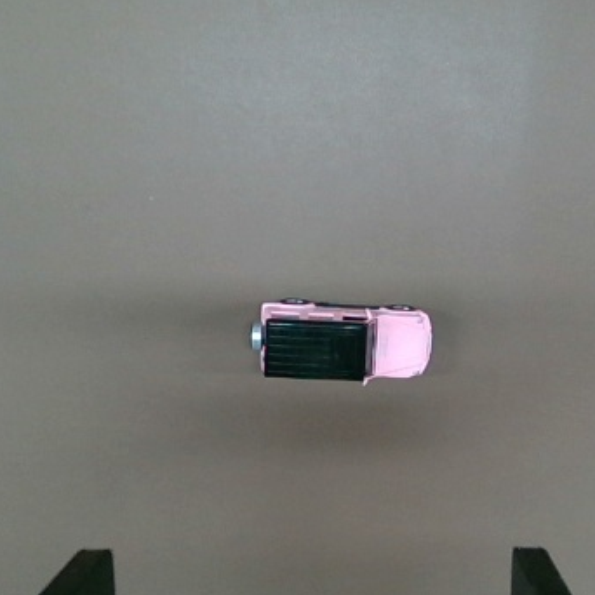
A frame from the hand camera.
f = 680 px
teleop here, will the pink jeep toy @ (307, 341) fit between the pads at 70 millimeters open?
Yes.
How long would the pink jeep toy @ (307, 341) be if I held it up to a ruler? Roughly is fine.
130 millimeters end to end.
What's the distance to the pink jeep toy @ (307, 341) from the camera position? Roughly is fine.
Around 471 millimeters.
